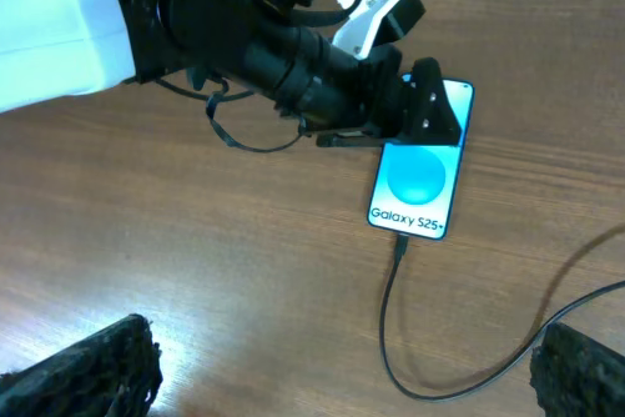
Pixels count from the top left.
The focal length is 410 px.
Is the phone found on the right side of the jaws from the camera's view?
yes
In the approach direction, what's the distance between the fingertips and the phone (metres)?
0.295 meters
